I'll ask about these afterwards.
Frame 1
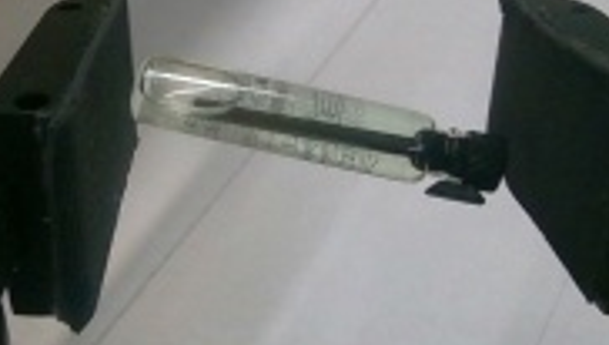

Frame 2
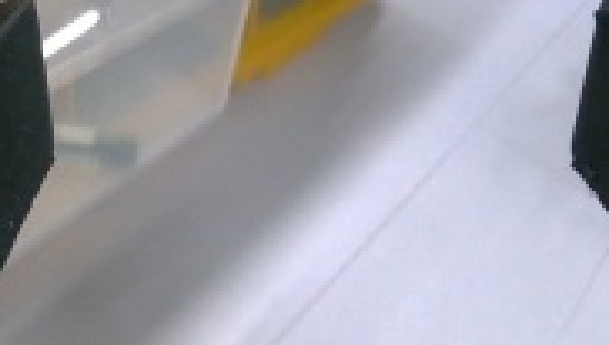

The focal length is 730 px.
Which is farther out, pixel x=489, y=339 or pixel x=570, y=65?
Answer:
pixel x=570, y=65
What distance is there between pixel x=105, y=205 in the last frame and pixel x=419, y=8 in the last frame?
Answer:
about 26.5 centimetres
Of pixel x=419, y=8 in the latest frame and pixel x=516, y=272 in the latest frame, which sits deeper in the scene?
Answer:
pixel x=419, y=8 in the latest frame
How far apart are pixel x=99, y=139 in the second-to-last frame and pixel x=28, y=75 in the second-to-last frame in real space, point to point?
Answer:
about 1.1 centimetres
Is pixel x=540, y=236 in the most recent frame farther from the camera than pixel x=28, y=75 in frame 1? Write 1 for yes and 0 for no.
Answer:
1
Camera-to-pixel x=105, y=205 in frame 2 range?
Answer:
about 33.2 centimetres
